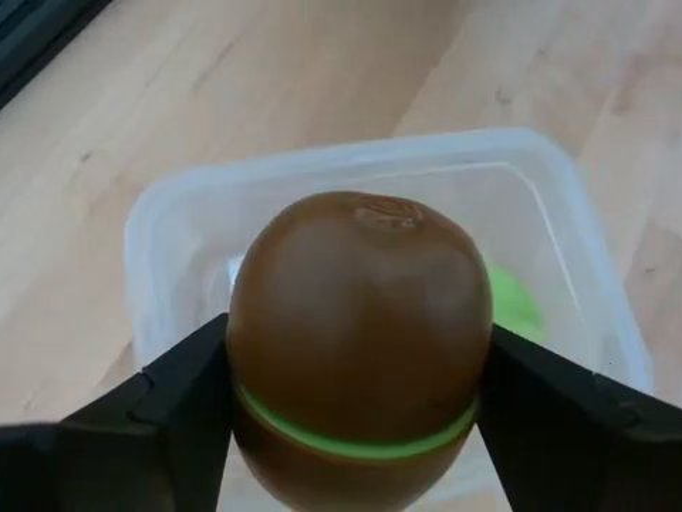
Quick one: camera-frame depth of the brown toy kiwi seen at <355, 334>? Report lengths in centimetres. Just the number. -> 7.5
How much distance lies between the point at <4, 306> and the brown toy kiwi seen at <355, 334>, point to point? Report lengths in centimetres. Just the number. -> 17.6
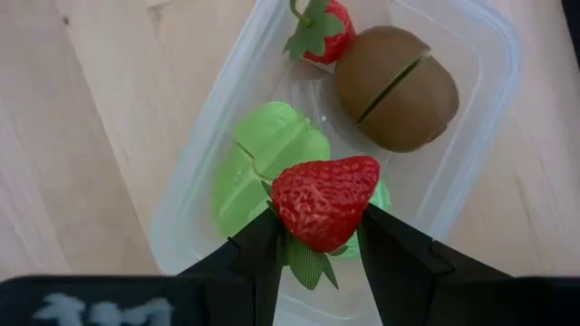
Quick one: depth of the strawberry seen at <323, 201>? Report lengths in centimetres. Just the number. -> 8.7
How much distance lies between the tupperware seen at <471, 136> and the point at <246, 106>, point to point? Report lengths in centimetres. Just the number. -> 14.7
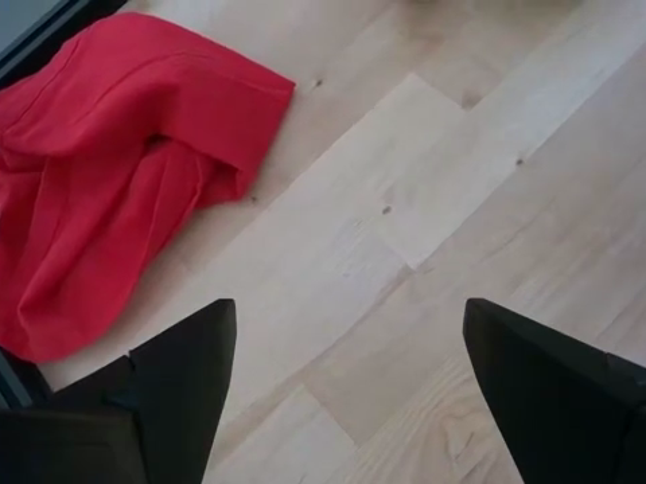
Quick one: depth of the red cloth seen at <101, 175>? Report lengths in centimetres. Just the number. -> 26.4
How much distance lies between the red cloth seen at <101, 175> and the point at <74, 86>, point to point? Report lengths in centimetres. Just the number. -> 5.8
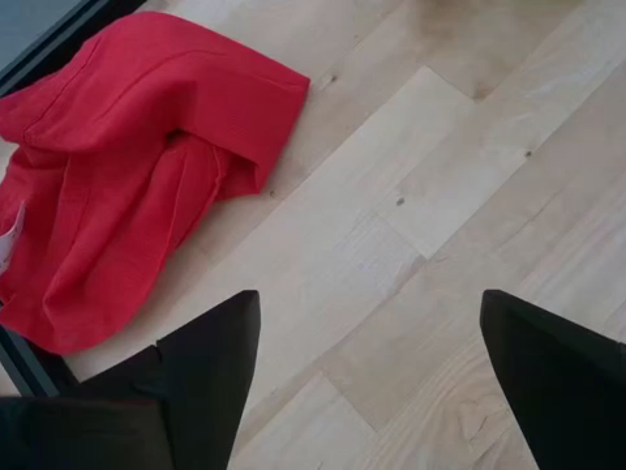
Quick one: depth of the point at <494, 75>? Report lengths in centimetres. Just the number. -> 27.2
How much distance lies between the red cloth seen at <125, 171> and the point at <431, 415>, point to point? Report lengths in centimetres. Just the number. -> 23.4
